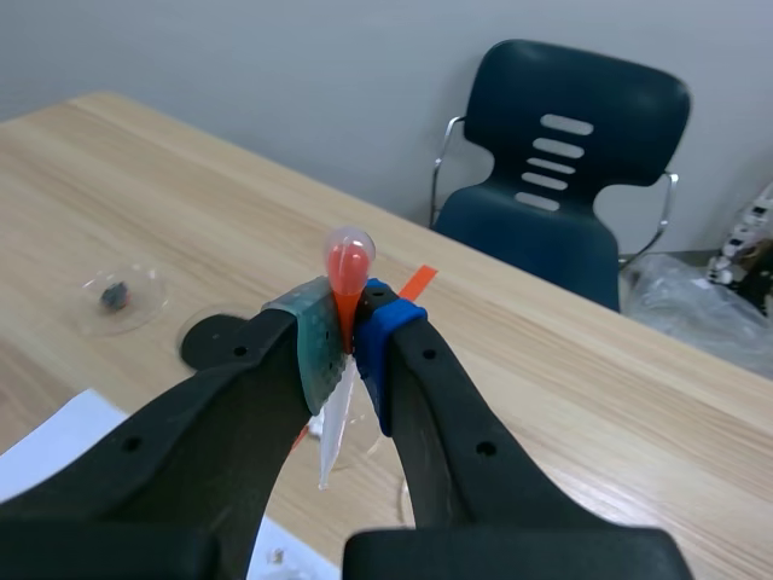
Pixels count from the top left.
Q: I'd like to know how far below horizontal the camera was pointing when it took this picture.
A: Around 46 deg.
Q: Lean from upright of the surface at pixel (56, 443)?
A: Around 89 deg.
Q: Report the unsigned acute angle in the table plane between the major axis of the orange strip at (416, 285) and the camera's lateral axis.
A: Around 58 deg.
